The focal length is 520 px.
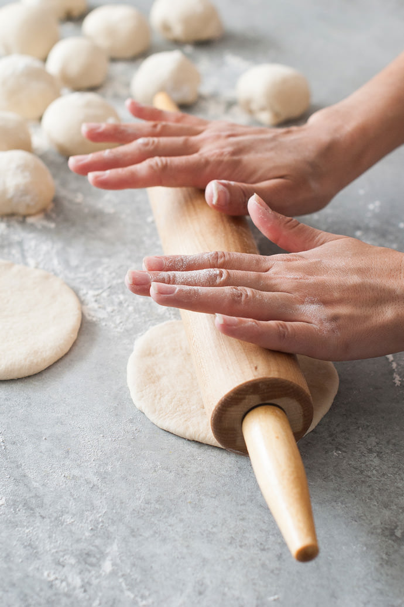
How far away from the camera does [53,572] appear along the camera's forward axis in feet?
3.48

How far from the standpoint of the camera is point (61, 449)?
1.26 metres

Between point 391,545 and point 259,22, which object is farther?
point 259,22

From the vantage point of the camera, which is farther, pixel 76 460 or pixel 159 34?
pixel 159 34

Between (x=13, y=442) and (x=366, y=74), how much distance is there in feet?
8.17

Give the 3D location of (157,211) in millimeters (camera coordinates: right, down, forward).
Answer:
(-140, -291, 1645)

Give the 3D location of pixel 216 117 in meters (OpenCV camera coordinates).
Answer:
(0.07, -0.87, 2.43)

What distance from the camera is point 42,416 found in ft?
4.36

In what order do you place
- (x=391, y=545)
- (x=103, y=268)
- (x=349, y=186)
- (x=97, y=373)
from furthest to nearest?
(x=349, y=186) → (x=103, y=268) → (x=97, y=373) → (x=391, y=545)

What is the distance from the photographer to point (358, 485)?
121 cm

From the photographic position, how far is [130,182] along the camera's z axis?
59.4 inches

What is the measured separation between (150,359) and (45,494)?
1.43ft

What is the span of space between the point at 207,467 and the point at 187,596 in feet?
0.94

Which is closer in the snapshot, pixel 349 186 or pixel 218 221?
pixel 218 221

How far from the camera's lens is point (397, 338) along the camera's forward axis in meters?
1.21

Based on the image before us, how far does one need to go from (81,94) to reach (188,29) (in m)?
0.95

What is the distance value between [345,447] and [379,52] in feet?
7.91

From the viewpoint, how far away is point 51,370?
1.44 metres

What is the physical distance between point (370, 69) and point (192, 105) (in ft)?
3.34

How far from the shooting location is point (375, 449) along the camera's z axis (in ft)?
4.20

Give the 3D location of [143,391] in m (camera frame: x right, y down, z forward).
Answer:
(-0.15, 0.23, 1.37)

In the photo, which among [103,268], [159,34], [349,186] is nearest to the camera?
[103,268]

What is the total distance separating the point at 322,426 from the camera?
1326 mm
